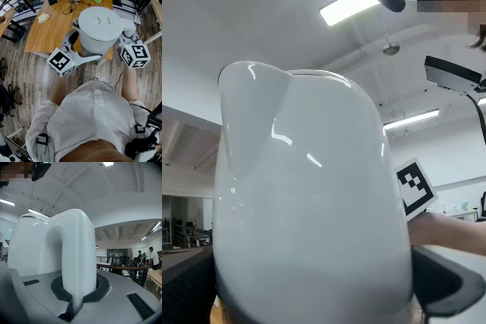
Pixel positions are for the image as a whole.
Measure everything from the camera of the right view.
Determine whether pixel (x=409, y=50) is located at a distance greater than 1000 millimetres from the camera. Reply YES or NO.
YES

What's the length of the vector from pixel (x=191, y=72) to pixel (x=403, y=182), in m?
2.083 metres

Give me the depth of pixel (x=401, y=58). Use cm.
236.1 centimetres

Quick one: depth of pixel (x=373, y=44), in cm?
203.5 centimetres

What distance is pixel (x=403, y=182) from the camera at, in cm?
18.3 centimetres

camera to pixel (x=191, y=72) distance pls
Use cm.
121.0 centimetres

